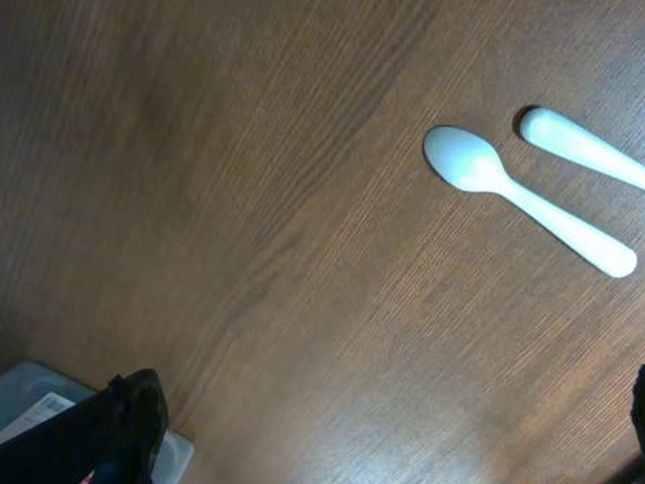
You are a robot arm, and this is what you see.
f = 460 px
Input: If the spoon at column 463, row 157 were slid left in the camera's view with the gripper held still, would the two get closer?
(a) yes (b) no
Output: (a)
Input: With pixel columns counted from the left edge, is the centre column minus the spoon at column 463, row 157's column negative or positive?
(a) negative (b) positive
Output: (a)
